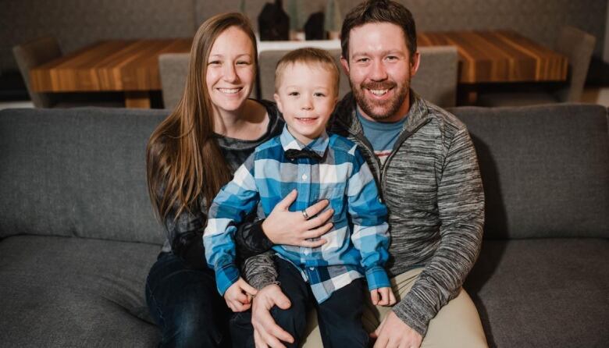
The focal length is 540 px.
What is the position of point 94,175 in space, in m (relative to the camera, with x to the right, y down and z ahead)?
(-0.70, 0.01, 1.80)

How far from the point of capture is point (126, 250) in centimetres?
179

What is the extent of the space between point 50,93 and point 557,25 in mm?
3496

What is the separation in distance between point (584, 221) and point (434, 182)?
2.17 feet

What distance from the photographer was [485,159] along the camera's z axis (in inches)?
68.9

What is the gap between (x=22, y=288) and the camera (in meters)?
1.54

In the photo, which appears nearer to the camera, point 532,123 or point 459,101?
point 532,123

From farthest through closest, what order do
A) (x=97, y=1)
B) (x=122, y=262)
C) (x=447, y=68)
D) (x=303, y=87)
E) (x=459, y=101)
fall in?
1. (x=97, y=1)
2. (x=459, y=101)
3. (x=447, y=68)
4. (x=122, y=262)
5. (x=303, y=87)

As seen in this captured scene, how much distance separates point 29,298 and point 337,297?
2.85ft

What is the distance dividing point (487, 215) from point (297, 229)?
30.3 inches

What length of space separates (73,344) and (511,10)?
3.74 metres

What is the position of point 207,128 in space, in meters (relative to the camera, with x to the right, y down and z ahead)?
(-0.27, -0.13, 1.50)

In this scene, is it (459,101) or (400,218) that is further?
(459,101)

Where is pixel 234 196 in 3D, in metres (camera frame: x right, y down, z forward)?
(-0.18, 0.06, 1.37)

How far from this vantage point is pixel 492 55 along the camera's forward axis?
2775 millimetres

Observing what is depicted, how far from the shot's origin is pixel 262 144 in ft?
4.54

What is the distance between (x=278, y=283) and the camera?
1.30m

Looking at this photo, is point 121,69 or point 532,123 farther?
point 121,69

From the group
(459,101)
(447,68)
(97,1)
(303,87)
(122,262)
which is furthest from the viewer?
(97,1)

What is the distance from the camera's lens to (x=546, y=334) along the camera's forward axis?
1.37 metres

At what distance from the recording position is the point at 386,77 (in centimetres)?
144

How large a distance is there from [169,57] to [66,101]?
1.13 m

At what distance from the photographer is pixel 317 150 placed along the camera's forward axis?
4.40ft
